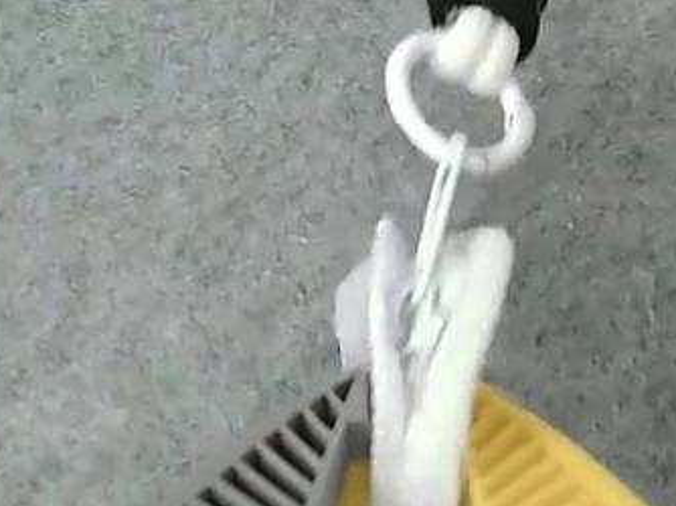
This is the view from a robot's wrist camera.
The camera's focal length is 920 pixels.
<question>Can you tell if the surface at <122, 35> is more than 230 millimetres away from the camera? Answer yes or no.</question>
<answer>Yes.</answer>
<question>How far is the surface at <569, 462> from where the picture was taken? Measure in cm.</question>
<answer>~11.1 centimetres.</answer>
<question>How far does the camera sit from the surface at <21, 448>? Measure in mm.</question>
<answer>~366 millimetres.</answer>
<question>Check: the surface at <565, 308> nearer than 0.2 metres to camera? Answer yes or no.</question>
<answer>No.</answer>
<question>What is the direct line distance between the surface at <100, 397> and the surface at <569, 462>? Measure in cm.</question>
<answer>~28.5 centimetres.</answer>
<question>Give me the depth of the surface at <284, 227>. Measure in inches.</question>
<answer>~15.2 inches.</answer>
